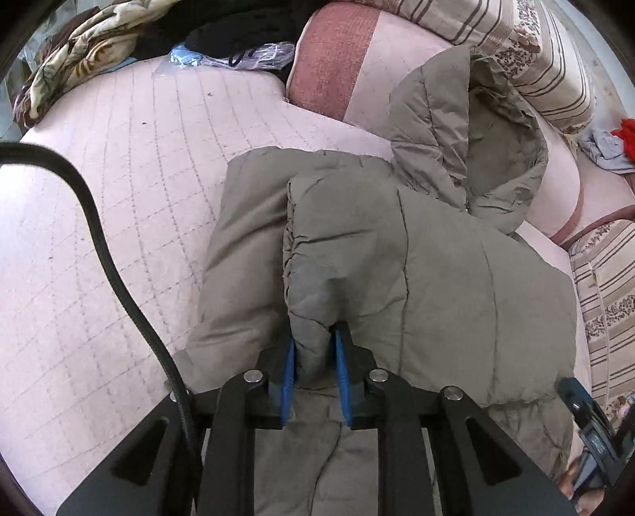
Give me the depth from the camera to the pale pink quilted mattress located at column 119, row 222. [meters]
Close to 0.161m.
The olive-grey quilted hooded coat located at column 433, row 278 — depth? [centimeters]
Estimated at 13.5cm.
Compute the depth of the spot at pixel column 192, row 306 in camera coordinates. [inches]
The depth is 6.2in.
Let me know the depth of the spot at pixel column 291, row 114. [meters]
Maybe 0.299m.
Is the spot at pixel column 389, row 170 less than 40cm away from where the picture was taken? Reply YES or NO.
YES
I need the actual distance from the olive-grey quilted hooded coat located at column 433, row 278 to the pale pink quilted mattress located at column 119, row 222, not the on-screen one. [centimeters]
Roughly 24.9cm in a straight line.
